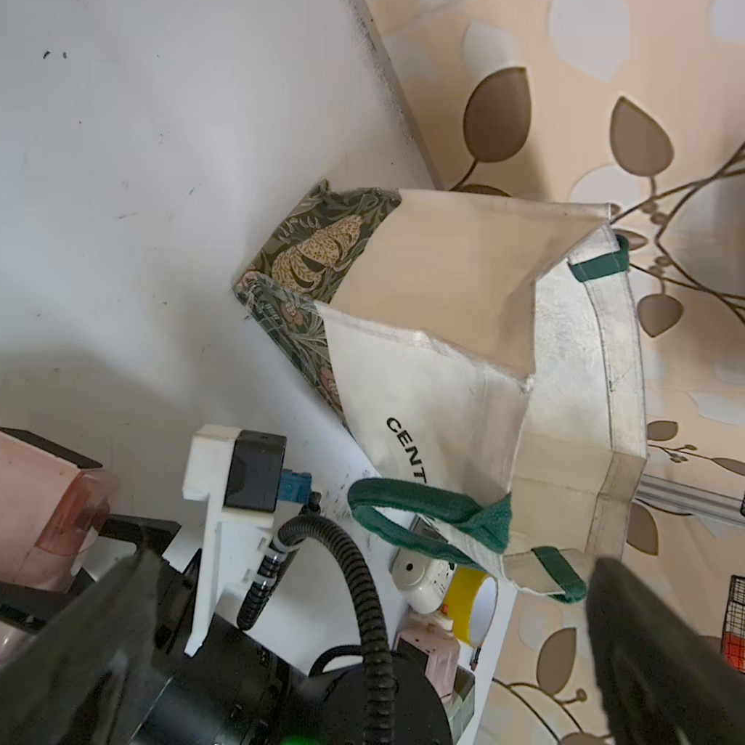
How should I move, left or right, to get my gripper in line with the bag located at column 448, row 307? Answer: Right.
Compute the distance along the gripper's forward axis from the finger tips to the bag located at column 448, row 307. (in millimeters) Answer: 184mm.
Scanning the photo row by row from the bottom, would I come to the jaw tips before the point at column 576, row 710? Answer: No.
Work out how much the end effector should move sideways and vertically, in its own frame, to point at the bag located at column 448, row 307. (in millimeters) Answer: Right: 44mm, down: 36mm.
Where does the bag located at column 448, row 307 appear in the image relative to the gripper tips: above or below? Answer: Above.
